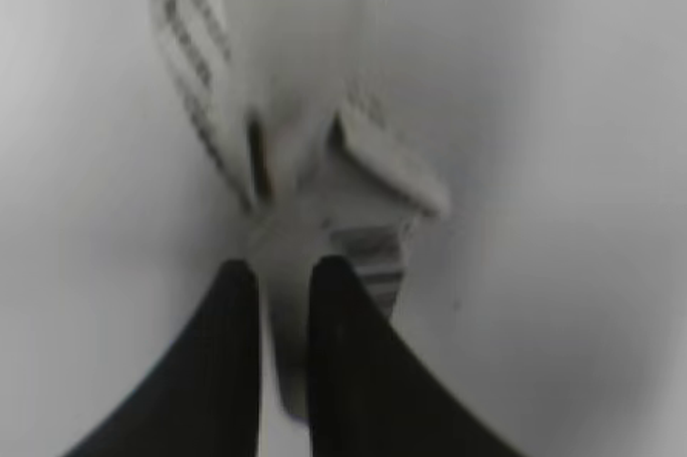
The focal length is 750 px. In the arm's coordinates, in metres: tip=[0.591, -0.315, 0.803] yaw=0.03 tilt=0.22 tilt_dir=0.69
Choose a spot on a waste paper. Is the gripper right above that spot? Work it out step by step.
Waste paper: at (276, 54)
Going straight down, the gripper lands at: (278, 298)
Error right in the picture: about -0.001 m
Error up in the picture: about 0.042 m
Picture right, in the arm's axes = (cos(yaw), sin(yaw)) = (cos(0.03), sin(0.03)) = (1.000, 0.030)
Picture up, in the arm's axes = (-sin(yaw), cos(yaw)) = (-0.030, 1.000)
Move = error right * picture right + error up * picture up = -0.001 * (1.000, 0.030) + 0.042 * (-0.030, 1.000) = (-0.002, 0.042) m
Goal = tip + move = (0.591, -0.315) + (-0.002, 0.042) = (0.589, -0.273) m
Length of the move = sqrt((-0.002)^2 + 0.042^2) = 0.042 m
Lined up (within 0.02 m)? 0.042 >= 0.02, so no
